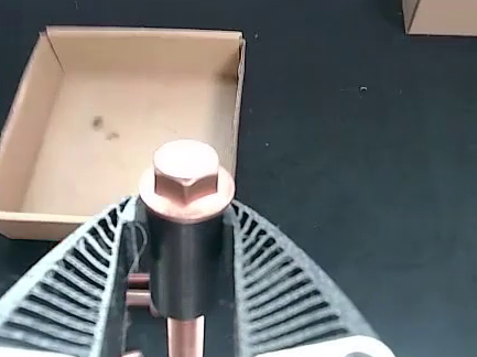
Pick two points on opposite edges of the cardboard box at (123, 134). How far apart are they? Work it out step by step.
True span ≈ 16.6 cm
Edge pixels: (2, 131), (236, 138)
Span in pixels = √((236 - 2)² + (138 - 131)²) = 234 px
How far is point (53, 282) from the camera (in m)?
0.094
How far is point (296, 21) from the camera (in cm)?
43.2
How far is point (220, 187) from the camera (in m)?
0.118
